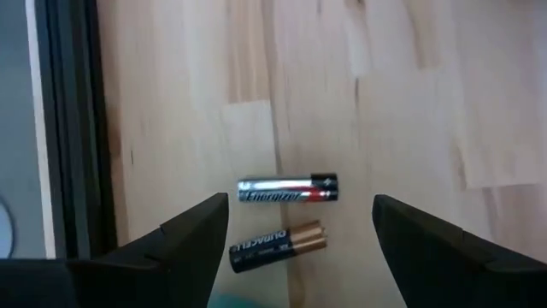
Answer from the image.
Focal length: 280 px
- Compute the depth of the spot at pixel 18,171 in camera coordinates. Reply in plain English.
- It's about 16.2 centimeters away.
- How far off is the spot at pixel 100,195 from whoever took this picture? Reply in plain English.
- Approximately 15.0 centimeters.
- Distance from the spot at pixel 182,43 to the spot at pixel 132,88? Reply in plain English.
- It's about 3.9 centimeters.
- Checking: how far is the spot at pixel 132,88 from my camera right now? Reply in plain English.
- Maybe 15.8 centimeters.
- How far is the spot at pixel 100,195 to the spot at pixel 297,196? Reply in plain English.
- I get 10.8 centimeters.
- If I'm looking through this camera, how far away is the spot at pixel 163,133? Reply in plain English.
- It's 15.5 centimeters away.
